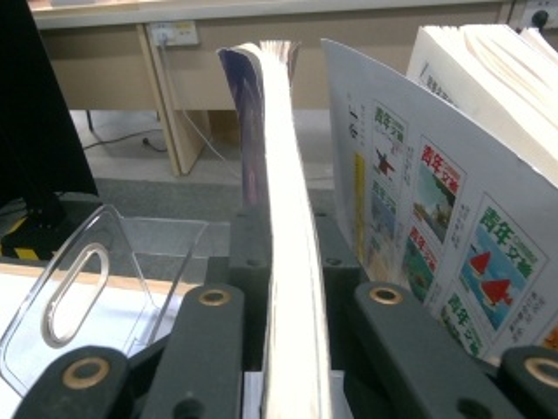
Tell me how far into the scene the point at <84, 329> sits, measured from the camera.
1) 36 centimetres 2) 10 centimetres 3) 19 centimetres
1) 36 centimetres
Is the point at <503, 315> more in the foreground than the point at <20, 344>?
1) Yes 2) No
1) Yes
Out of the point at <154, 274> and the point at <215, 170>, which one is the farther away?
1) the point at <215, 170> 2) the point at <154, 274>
1) the point at <215, 170>
